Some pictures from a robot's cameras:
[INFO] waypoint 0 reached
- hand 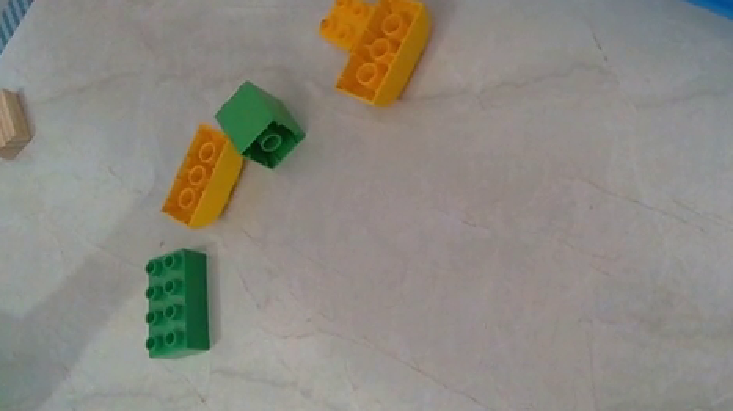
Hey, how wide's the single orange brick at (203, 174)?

3.9 centimetres

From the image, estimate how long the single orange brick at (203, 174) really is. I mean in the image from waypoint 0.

6.3 centimetres

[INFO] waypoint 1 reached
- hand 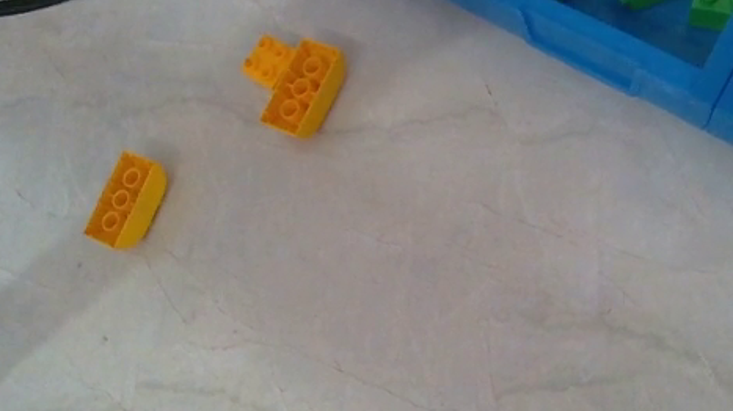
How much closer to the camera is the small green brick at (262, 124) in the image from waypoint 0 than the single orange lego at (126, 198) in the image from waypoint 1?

5.6 centimetres

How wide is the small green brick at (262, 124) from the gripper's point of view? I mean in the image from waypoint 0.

4.9 centimetres

